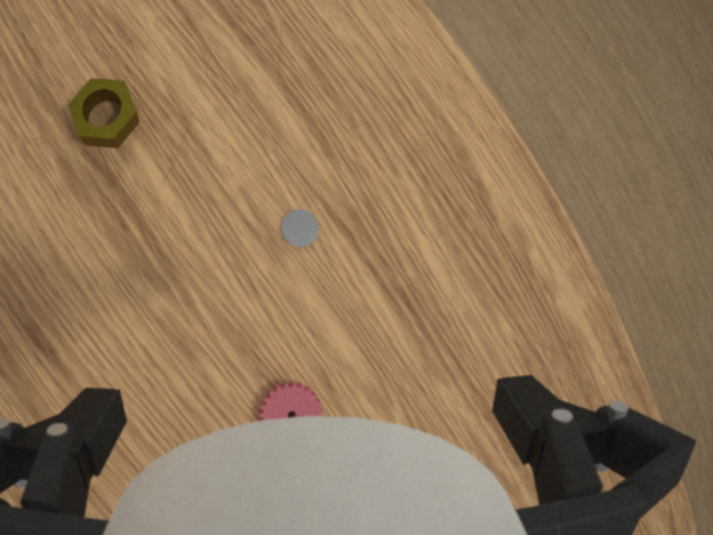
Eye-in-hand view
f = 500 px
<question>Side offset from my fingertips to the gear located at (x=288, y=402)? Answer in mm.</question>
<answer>9 left</answer>
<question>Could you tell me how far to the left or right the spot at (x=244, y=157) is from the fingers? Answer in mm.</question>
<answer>38 left</answer>
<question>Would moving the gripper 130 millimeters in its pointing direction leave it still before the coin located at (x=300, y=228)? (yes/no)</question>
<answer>Yes.</answer>
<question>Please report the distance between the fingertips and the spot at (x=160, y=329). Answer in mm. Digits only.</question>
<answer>199</answer>
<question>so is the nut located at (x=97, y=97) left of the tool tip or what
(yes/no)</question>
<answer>Yes.</answer>
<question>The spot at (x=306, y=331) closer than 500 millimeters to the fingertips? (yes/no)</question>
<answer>Yes.</answer>
